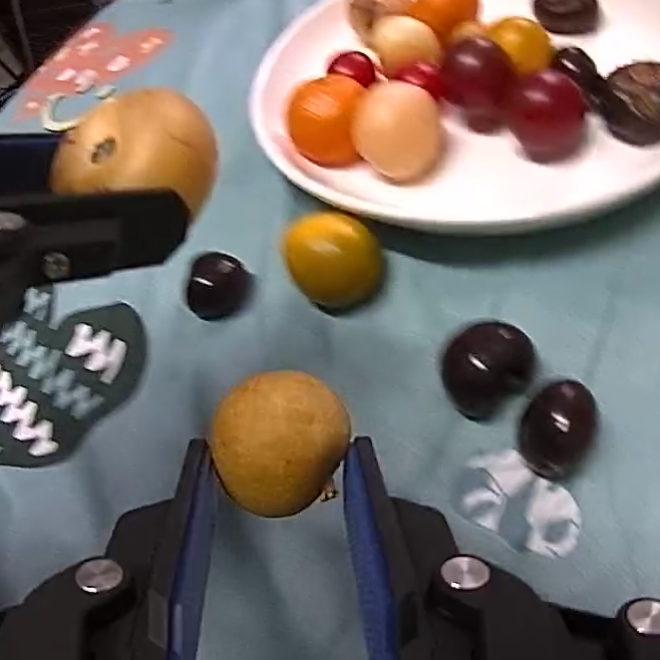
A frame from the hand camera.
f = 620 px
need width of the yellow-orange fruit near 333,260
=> ~0.038 m
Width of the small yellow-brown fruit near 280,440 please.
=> ~0.026 m
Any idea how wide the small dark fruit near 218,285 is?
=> ~0.030 m
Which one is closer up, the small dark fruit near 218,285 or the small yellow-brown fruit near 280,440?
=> the small yellow-brown fruit
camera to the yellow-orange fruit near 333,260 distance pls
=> ~0.247 m
